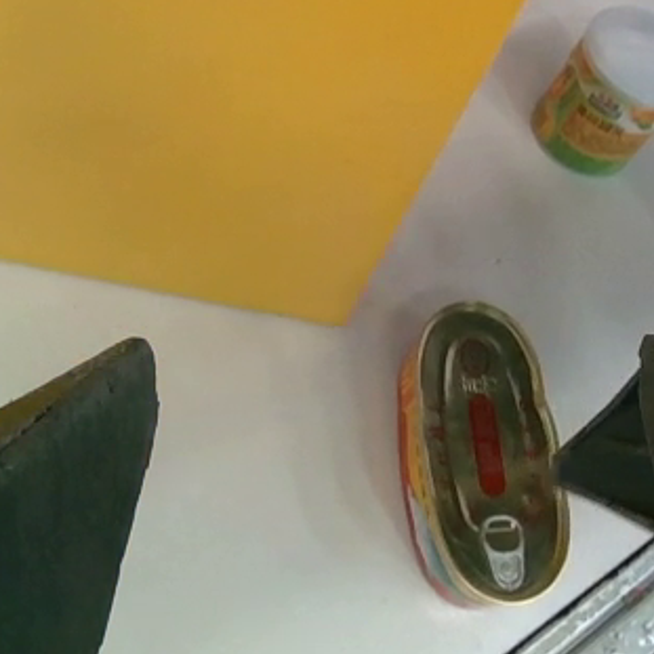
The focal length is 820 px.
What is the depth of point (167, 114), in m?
0.293
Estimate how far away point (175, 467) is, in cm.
38.9
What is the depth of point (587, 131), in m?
0.509
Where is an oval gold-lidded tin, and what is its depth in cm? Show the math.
Location: (488, 512)
Edge pixels: (456, 304), (501, 602)
Apparent size = √((501 − 456)² + (602 − 304)²) = 301 px
Physical size ≈ 14.4 cm
Depth = focal length × physical size ÷ apparent size = 820 × 14.4 ÷ 301 = 39.2 cm
